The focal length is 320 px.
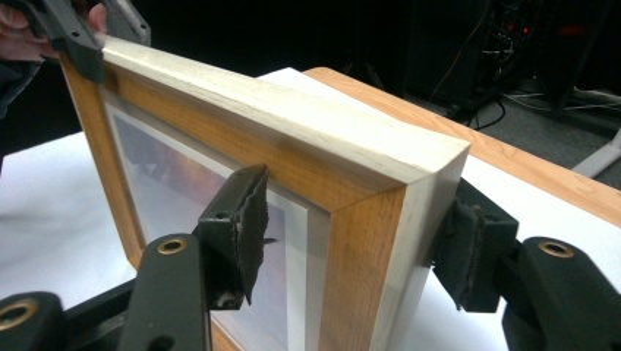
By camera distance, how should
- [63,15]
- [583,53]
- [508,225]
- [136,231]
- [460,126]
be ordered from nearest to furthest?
[508,225]
[63,15]
[136,231]
[460,126]
[583,53]

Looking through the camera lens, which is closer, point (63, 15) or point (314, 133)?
point (314, 133)

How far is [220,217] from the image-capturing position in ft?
0.223

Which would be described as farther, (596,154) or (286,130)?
(596,154)

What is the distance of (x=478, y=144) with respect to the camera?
0.432 m

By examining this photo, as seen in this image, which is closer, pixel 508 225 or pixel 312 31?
pixel 508 225

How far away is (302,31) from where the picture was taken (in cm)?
131.8

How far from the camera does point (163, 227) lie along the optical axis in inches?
8.17

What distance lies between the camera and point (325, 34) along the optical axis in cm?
141.3

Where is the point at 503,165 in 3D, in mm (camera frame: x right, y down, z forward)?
(240, -11, 393)

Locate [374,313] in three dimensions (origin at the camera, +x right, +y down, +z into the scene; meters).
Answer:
(0.017, 0.037, 0.085)

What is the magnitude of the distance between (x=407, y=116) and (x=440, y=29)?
1119 mm

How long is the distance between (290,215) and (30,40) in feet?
0.829

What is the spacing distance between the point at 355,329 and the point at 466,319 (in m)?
0.182

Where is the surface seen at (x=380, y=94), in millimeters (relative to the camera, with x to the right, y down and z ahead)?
(126, -145, 572)

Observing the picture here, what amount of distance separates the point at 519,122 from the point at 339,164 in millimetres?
1815

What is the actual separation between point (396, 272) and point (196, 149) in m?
0.095

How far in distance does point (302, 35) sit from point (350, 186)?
1.382 meters

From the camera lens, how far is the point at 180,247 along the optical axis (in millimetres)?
62

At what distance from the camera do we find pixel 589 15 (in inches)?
49.51

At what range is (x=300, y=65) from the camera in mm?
1382

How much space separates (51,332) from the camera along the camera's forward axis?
0.050 m

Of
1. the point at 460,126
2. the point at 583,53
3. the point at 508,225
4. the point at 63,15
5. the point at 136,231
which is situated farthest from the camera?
the point at 583,53
